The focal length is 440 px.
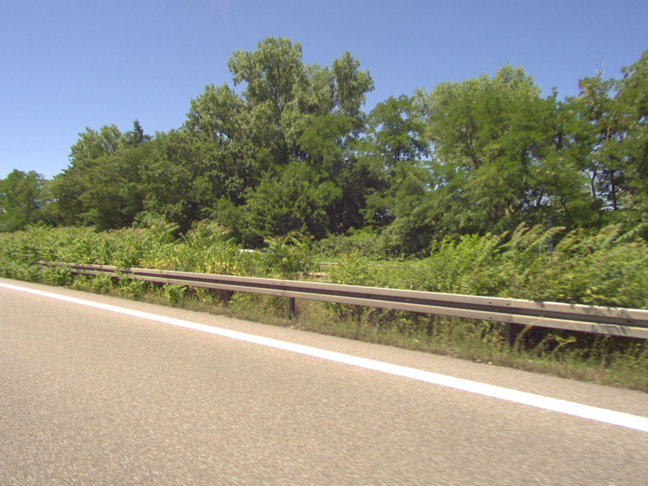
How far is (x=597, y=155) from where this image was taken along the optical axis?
2627 cm

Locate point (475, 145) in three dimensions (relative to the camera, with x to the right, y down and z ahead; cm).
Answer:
(1195, -751, 3471)

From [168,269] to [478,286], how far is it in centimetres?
757

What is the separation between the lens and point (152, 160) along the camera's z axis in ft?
209

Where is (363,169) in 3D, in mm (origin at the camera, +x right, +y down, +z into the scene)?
(3748, -6841, 41866)

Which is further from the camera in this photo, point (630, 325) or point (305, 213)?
point (305, 213)

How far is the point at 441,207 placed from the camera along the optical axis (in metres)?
31.8

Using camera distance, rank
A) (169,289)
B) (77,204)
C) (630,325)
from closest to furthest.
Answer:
(630,325) → (169,289) → (77,204)

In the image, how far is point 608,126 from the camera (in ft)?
95.8

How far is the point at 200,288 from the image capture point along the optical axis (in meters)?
9.98

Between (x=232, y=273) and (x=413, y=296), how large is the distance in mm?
5181

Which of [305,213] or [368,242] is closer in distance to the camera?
[368,242]

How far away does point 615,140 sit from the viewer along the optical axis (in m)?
26.4

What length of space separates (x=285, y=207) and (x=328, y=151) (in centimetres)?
872

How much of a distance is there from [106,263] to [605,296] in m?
12.6

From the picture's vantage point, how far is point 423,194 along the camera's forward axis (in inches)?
1334

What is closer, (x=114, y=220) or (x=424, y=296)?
(x=424, y=296)

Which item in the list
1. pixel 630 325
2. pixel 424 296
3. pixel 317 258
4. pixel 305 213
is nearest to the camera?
pixel 630 325

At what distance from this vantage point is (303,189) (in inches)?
1692

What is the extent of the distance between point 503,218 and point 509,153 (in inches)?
174

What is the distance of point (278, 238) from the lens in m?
10.8

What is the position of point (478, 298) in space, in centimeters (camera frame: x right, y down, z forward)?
(201, 70, 578)

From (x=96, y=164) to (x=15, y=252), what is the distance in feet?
210
